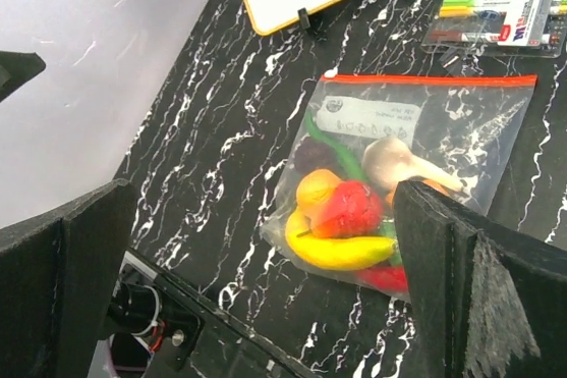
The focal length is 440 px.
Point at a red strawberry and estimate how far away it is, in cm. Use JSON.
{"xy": [348, 217], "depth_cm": 43.8}
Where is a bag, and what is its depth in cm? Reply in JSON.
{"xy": [393, 128], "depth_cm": 52.8}
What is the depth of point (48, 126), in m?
0.75
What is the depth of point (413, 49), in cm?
55.9
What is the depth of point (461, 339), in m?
0.10
